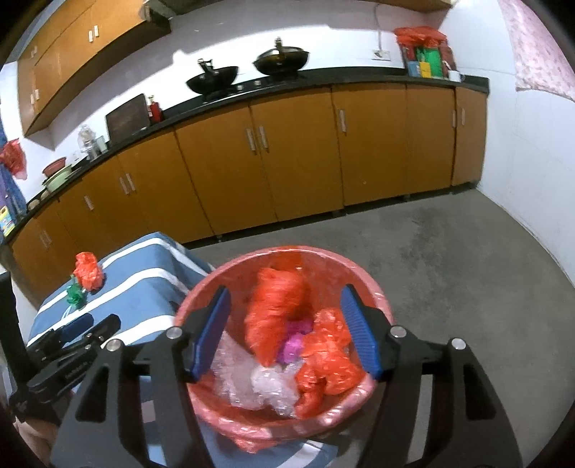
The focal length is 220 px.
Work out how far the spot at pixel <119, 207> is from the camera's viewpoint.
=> 103.9 cm
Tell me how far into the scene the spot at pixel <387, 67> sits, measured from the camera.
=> 113.5 cm
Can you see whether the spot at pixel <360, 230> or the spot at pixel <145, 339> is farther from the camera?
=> the spot at pixel <360, 230>
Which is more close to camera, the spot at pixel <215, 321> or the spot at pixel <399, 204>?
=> the spot at pixel <215, 321>
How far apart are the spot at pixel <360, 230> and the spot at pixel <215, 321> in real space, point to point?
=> 110.8 cm
